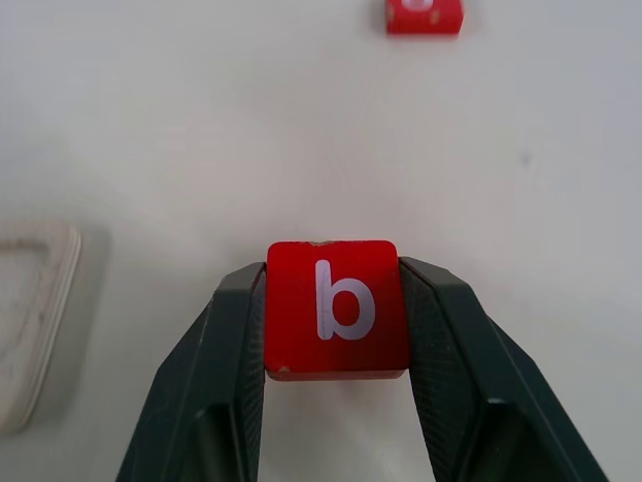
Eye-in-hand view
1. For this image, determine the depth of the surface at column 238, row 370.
Its depth is about 61 mm.
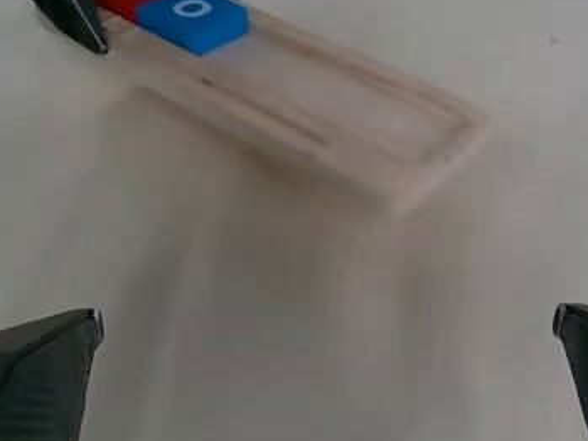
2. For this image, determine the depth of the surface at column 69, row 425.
Its depth is about 89 mm.
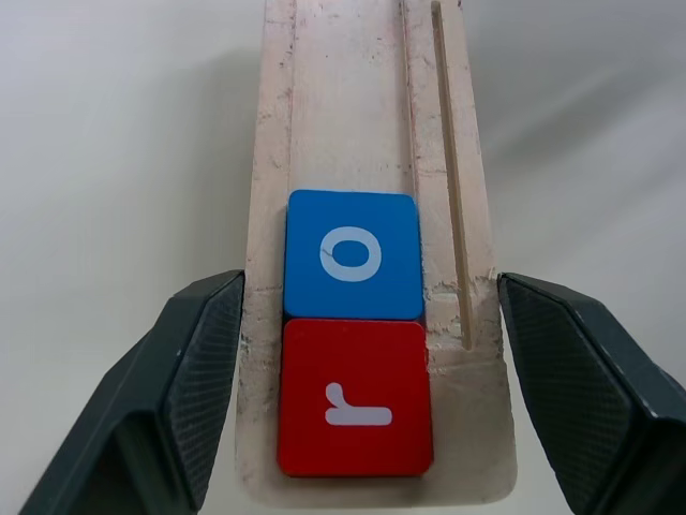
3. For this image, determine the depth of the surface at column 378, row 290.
Its depth is about 96 mm.
